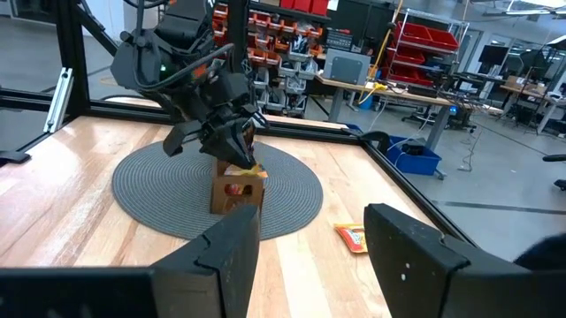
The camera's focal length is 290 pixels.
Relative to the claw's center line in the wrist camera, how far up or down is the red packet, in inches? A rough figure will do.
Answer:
8 inches down
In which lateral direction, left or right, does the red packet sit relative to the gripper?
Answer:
right
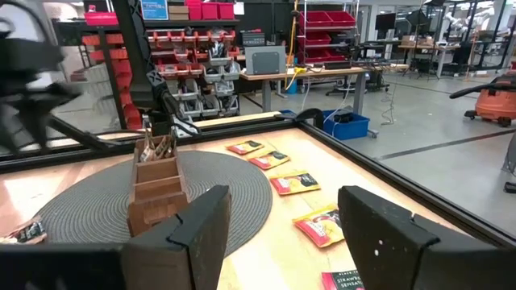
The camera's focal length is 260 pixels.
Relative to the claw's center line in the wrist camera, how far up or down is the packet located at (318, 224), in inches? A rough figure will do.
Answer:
7 inches down
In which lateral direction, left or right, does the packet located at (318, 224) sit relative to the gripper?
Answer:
right
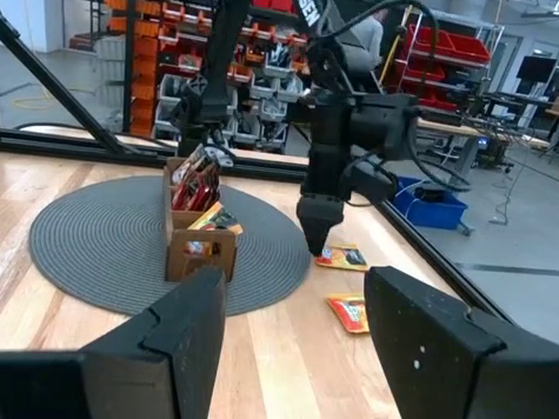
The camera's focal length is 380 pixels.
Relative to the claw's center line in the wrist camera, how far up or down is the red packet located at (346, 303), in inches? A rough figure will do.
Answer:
8 inches down
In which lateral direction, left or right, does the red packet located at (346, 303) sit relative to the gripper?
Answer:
right
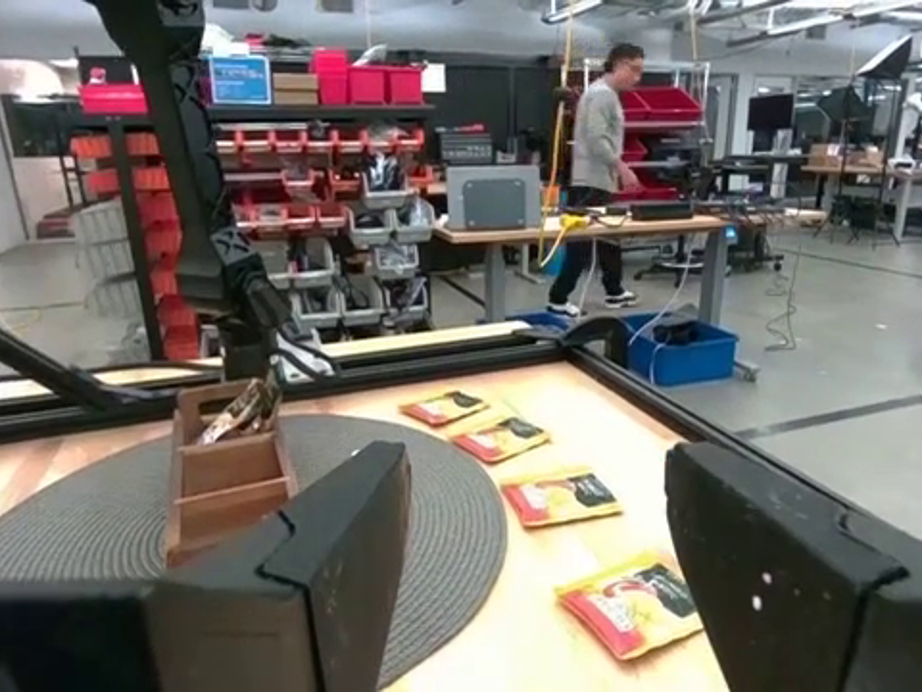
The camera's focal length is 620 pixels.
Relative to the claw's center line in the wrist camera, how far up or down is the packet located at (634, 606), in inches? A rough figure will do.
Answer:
8 inches down
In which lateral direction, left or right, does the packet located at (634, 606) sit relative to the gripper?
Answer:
right
